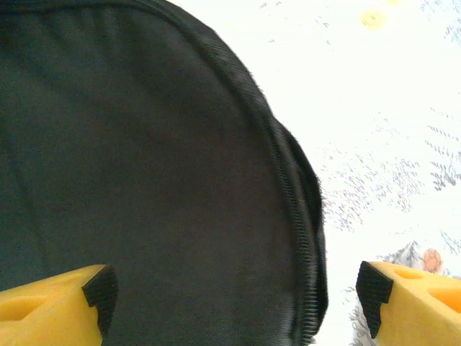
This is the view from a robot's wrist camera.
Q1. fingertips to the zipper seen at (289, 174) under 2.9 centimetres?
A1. no

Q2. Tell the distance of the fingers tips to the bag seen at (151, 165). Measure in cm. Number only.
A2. 8.3

